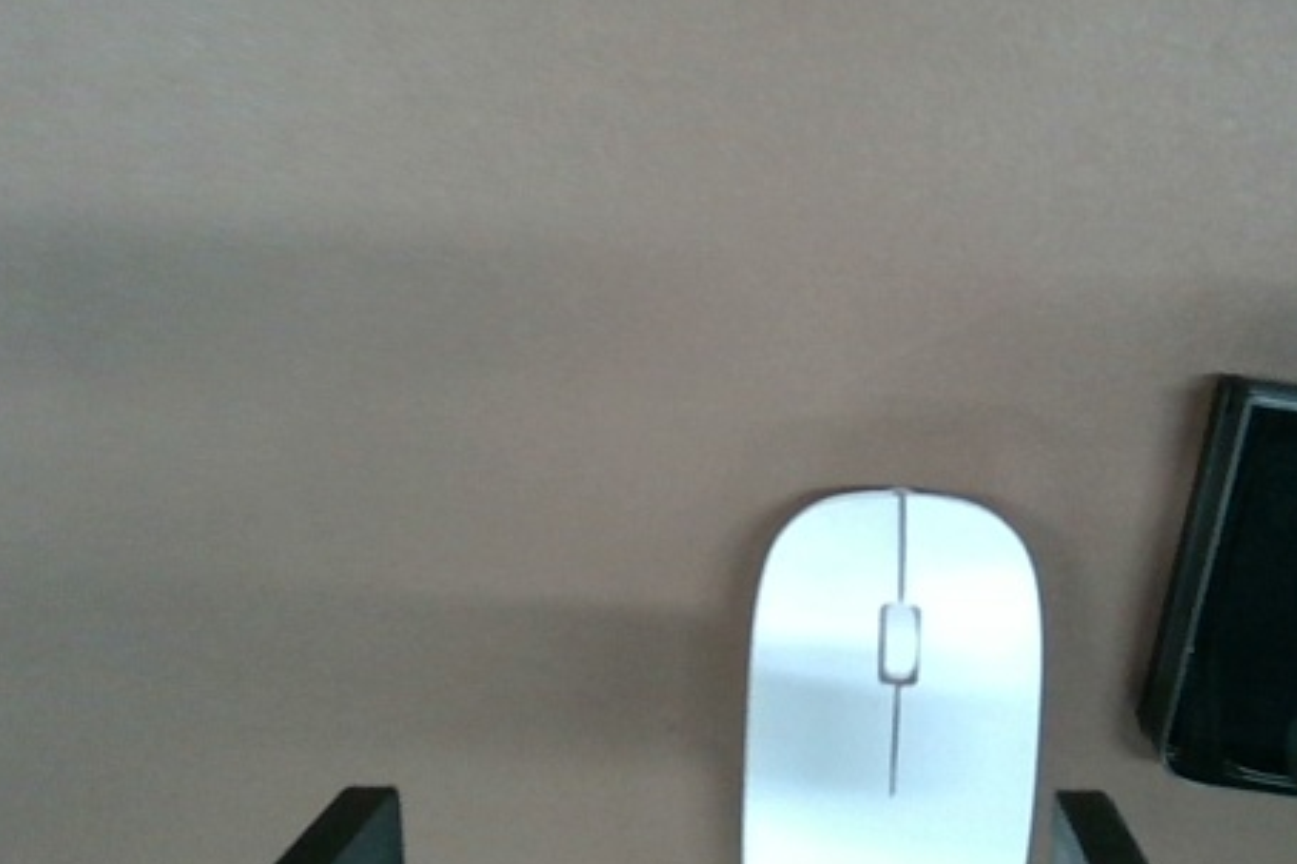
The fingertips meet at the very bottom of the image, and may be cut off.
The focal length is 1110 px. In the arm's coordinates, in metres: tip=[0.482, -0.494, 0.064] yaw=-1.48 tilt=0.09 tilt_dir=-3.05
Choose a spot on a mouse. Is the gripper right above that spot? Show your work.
Mouse: at (890, 737)
Going straight down, the gripper lands at: (741, 718)
Error right in the picture: about 0.028 m
Error up in the picture: about -0.003 m
Picture right, in the arm's axes = (cos(yaw), sin(yaw)) = (cos(-1.48), sin(-1.48)) = (0.091, -0.996)
Picture up, in the arm's axes = (-sin(yaw), cos(yaw)) = (0.996, 0.091)
Move = error right * picture right + error up * picture up = 0.028 * (0.091, -0.996) + (-0.003) * (0.996, 0.091) = (0.000, -0.028) m
Goal = tip + move = (0.482, -0.494) + (0.000, -0.028) = (0.482, -0.522) m
Distance to move = sqrt(0.000^2 + (-0.028)^2) = 0.028 m
Lined up (within 0.02 m)? 0.028 >= 0.02, so no
